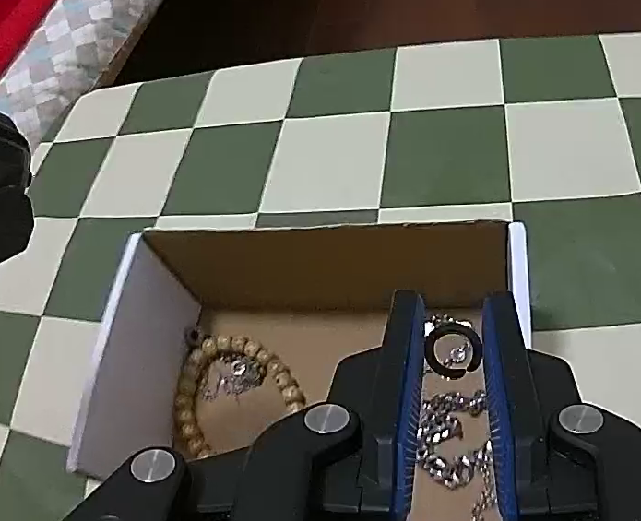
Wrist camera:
<question>How far does the camera sit from the box seen at (327, 266)?</question>
<answer>10.3 inches from the camera.</answer>
<question>How far from the spot at pixel (387, 195) is the spot at pixel (214, 260)?</question>
<answer>It's about 4.4 inches.</answer>
<question>Which has the larger distance to the camera, the spot at pixel (523, 432) or the spot at pixel (608, 23)?</question>
<answer>It would be the spot at pixel (608, 23).</answer>
<question>Give me the range from the camera to the spot at pixel (426, 517).</question>
<answer>Estimated at 9.1 inches.</answer>
<question>Depth reading at the spot at pixel (214, 260)?</question>
<answer>The depth is 10.8 inches.</answer>
<question>Tell me the distance from the viewpoint to the spot at pixel (387, 195).</question>
<answer>12.9 inches or so.</answer>
